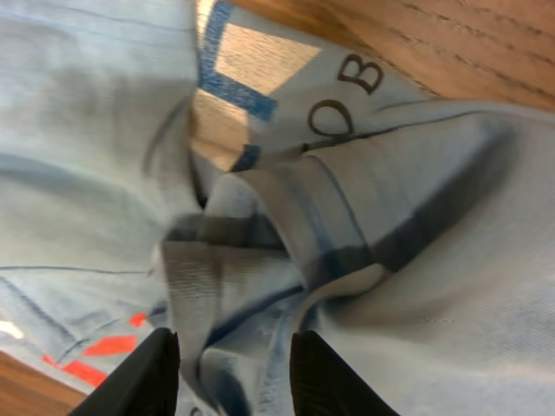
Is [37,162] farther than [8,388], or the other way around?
[8,388]

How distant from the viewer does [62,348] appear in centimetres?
16.4

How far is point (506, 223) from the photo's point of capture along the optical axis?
0.110 metres

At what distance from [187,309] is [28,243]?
0.223 ft

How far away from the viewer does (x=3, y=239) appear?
5.35 inches

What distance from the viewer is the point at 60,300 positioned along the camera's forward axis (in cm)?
15.9

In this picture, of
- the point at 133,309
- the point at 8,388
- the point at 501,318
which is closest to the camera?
the point at 501,318

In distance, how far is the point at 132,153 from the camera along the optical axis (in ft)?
0.400

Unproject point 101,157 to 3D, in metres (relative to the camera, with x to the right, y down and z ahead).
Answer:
(-0.056, -0.016, 0.125)

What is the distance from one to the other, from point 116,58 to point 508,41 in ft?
0.393

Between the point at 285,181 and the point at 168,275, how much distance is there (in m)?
0.041

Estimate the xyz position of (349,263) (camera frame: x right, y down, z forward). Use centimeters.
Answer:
(2.1, 1.6, 12.3)

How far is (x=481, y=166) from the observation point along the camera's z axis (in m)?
0.117

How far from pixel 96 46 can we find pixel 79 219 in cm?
5.8

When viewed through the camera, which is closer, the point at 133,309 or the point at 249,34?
the point at 249,34

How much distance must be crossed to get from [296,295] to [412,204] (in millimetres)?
43

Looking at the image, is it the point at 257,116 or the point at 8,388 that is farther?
the point at 8,388

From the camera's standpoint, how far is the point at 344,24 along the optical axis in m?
0.128

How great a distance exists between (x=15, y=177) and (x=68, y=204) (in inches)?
0.91

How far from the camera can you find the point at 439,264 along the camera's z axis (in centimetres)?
11.6

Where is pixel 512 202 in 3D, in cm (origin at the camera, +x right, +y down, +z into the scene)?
(5.9, -0.1, 10.9)

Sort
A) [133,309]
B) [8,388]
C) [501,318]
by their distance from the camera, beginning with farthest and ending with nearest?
[8,388]
[133,309]
[501,318]

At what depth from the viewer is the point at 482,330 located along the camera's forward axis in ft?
0.388
